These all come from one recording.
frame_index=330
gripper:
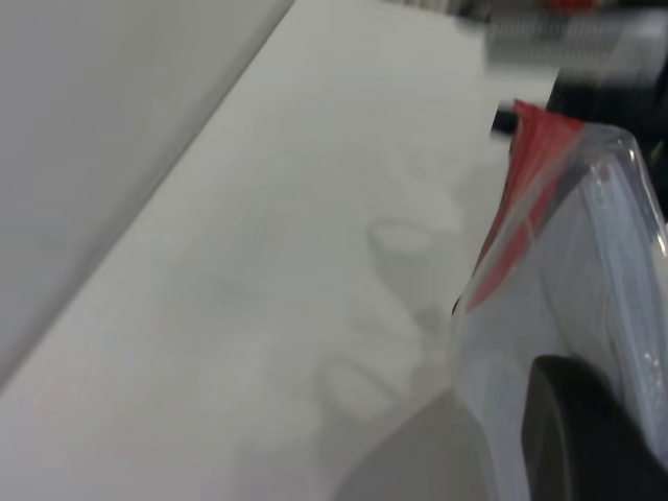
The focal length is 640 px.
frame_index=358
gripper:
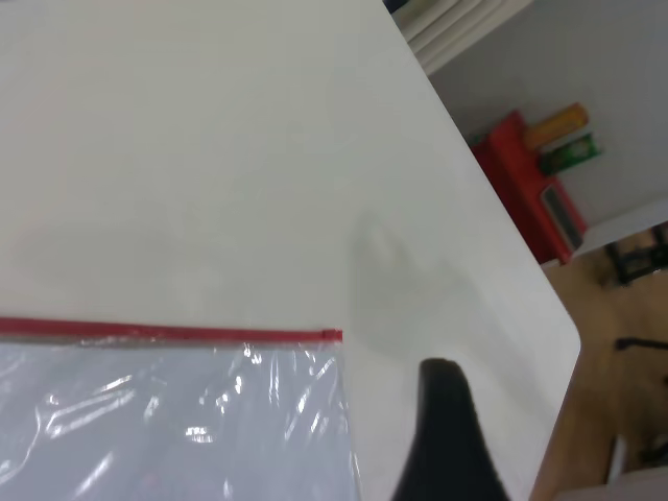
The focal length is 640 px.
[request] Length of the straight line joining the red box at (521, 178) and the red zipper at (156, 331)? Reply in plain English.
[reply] I'd say 1.728 m.
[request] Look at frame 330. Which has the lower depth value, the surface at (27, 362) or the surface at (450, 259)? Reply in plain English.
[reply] It's the surface at (27, 362).
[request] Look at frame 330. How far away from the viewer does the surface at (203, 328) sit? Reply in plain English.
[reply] Roughly 0.416 m from the viewpoint.
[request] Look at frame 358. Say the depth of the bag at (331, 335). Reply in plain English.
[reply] 0.557 m, roughly.
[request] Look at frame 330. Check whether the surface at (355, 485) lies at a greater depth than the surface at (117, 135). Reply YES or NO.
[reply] NO.
